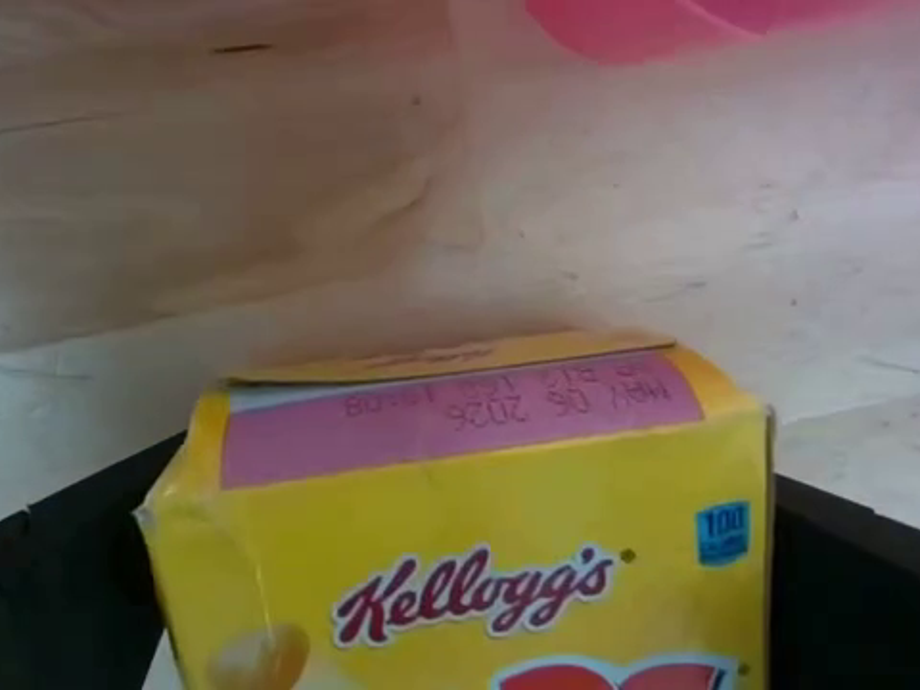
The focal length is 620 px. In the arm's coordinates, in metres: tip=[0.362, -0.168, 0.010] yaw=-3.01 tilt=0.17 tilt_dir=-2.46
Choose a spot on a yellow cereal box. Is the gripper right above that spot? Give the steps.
Yellow cereal box: at (459, 518)
Where the gripper would land: (430, 459)
Error right in the picture ≈ -0.006 m (measured parallel to the ground, though from here the point appears right of the landing spot)
Error up in the picture ≈ 0.011 m (measured parallel to the ground, though from here the point appears below the landing spot)
Picture right, in the arm's axes = (cos(yaw), sin(yaw)) = (cos(-3.01), sin(-3.01)) = (-0.991, -0.131)
Picture up, in the arm's axes = (-sin(yaw), cos(yaw)) = (0.131, -0.991)
Move = error right · picture right + error up · picture up = -0.006 · (-0.991, -0.131) + 0.011 · (0.131, -0.991) = (0.007, -0.010) m
Goal = tip + move = (0.362, -0.168) + (0.007, -0.010) = (0.369, -0.178) m
Length of the move = √(0.007² + (-0.010)²) = 0.012 m
Lined up (within 0.02 m)? 0.012 < 0.02, so yes
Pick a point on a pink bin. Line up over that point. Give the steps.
Pink bin: at (621, 31)
Where the gripper would land: (430, 459)
Error right in the picture ≈ 0.028 m
Error up in the picture ≈ 0.070 m
Picture right, in the arm's axes = (cos(yaw), sin(yaw)) = (cos(-3.01), sin(-3.01)) = (-0.991, -0.131)
Picture up, in the arm's axes = (-sin(yaw), cos(yaw)) = (0.131, -0.991)
Move = error right · picture right + error up · picture up = 0.028 · (-0.991, -0.131) + 0.070 · (0.131, -0.991) = (-0.019, -0.073) m
Goal = tip + move = (0.362, -0.168) + (-0.019, -0.073) = (0.343, -0.241) m
Length of the move = √((-0.019)² + (-0.073)²) = 0.075 m
Lined up already (within 0.02 m)? 0.075 ≥ 0.02, so no
